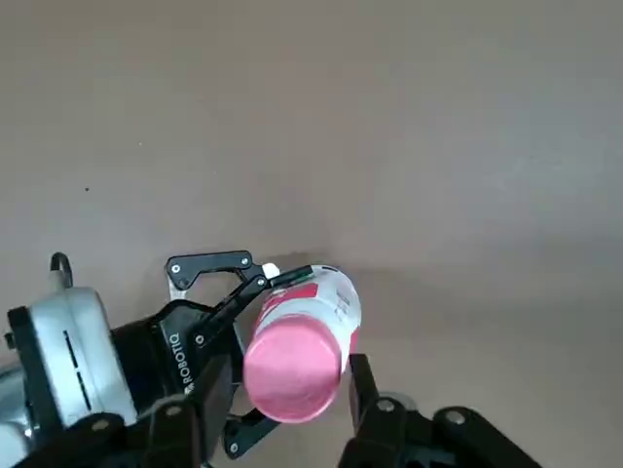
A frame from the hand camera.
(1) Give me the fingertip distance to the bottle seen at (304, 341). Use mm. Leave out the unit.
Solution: 18
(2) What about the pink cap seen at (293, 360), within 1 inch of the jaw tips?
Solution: yes
